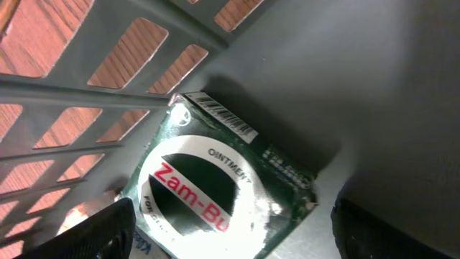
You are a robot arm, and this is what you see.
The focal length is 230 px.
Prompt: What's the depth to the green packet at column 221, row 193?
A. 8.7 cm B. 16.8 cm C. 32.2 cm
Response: A

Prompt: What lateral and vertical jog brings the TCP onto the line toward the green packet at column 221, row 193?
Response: 0.3 cm to the left, 1.2 cm up.

